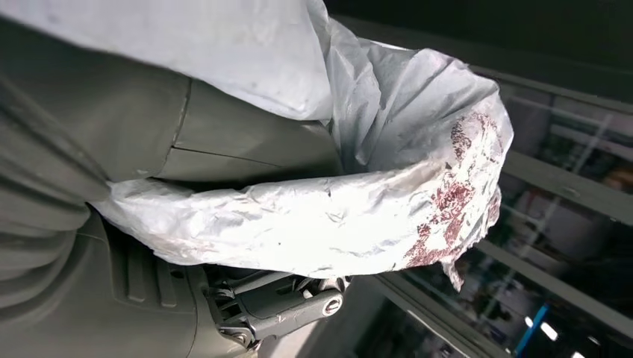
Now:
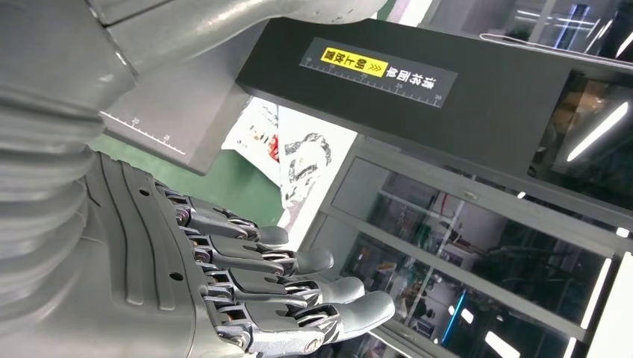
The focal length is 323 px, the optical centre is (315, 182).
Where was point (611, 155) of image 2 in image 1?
out of view
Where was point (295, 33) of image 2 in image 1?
out of view
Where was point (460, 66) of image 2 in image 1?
out of view
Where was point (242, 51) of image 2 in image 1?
out of view
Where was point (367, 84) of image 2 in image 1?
out of view
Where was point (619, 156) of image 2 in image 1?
out of view
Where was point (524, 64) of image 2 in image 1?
out of view
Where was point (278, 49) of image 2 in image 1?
out of view
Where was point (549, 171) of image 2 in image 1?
out of view
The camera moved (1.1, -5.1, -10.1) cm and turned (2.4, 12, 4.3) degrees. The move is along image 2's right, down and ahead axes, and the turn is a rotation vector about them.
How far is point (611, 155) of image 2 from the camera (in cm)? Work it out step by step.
Match in image 1: out of view, so can't triangulate
Estimated depth ≈ 31.7 cm
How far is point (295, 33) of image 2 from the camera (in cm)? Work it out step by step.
Match in image 1: out of view, so can't triangulate
Estimated depth ≈ 49.5 cm
